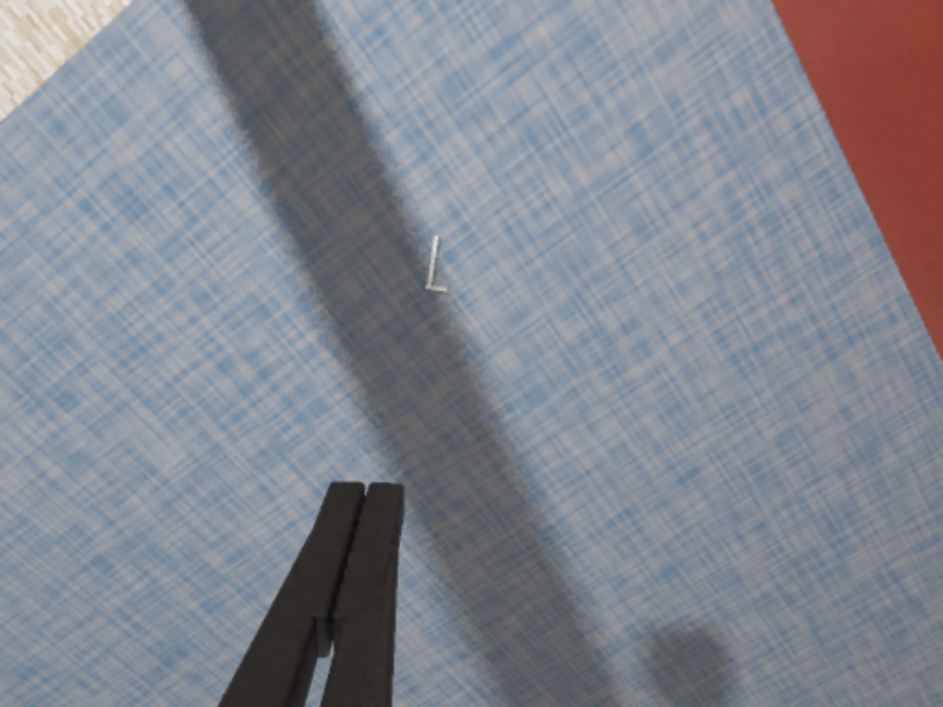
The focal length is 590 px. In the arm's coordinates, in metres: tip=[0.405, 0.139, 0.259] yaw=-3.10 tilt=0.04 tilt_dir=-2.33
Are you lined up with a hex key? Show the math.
Hex key: pixel (431, 267)
Spot straight below the gripper: (417, 282)
Gap right in the picture ≈ 0.009 m
Gap up in the picture ≈ 0.011 m
Picture right, in the arm's axes = (cos(yaw), sin(yaw)) = (cos(-3.10), sin(-3.10)) = (-0.999, -0.042)
Picture up, in the arm's axes = (-sin(yaw), cos(yaw)) = (0.042, -0.999)
Move = gap right * picture right + gap up * picture up = 0.009 * (-0.999, -0.042) + 0.011 * (0.042, -0.999) = (-0.009, -0.011) m
New position = tip + move = (0.405, 0.139) + (-0.009, -0.011) = (0.396, 0.128) m
Length of the move = sqrt((-0.009)^2 + (-0.011)^2) = 0.014 m
Lined up (within 0.02 m)? 0.014 < 0.02, so yes
